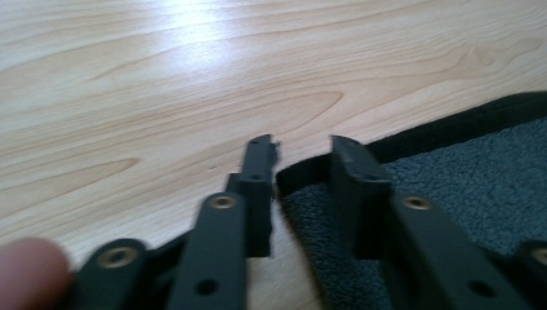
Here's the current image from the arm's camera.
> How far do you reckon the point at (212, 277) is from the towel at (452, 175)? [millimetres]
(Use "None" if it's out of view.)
105 millimetres
